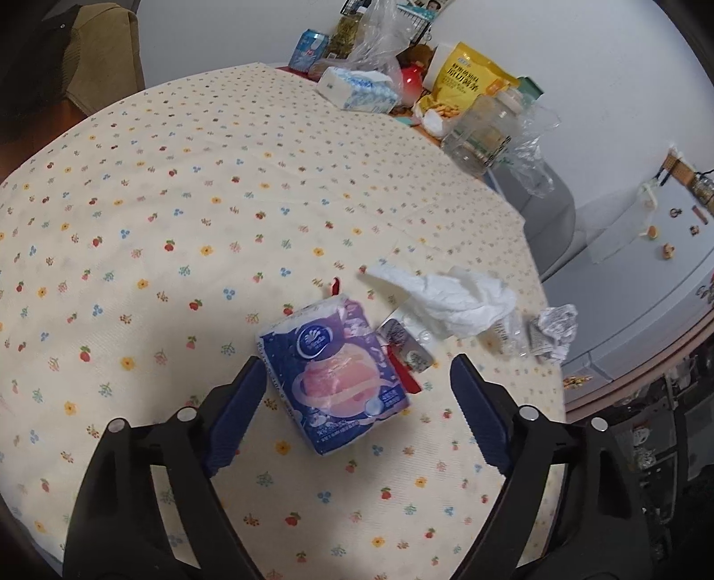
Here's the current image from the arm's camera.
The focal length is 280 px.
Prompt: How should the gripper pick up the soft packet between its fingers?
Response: Close the fingers gently on its opposite sides so it isn't crushed, then lift it straight up.

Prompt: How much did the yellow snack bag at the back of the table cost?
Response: The photo can't tell me its price.

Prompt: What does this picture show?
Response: A two-fingered gripper is held over a patterned tablecloth with a purple and blue packet, crumpled tissue and wrappers on it, and more household items at the far edge of the table.

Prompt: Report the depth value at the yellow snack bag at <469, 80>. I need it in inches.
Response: 21.5 inches

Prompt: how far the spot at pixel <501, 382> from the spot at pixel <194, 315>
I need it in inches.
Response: 9.8 inches

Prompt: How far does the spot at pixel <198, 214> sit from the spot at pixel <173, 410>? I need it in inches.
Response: 5.2 inches

